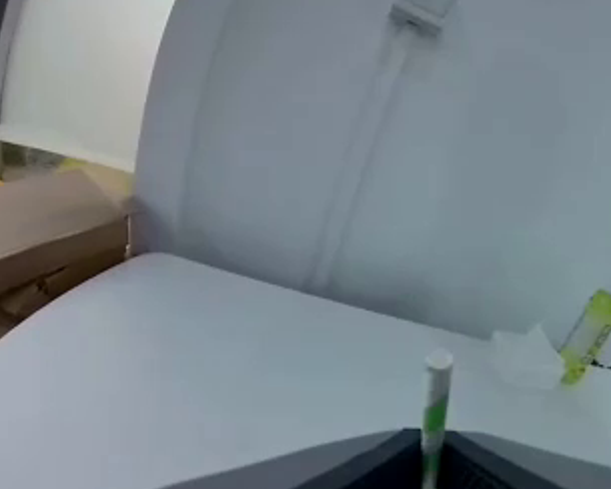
<question>Is point x=211, y=65 nearer to the camera than point x=313, y=265, or the other way round?</question>
<answer>Point x=211, y=65</answer>
<question>How far away does point x=567, y=191 sit from the point where this was shot?</question>
<answer>Approximately 44.6 centimeters</answer>
<question>which is nearer, point x=287, y=371 or point x=325, y=85</question>
<answer>Point x=287, y=371</answer>
<question>what depth is point x=569, y=179 at</question>
<answer>Approximately 43.9 centimeters</answer>
<question>Is point x=563, y=175 less than 90 centimeters out from the lens? Answer yes or no.</question>
<answer>Yes</answer>
<question>how far point x=313, y=265 from point x=211, y=65</question>
<answer>Approximately 36.5 centimeters</answer>
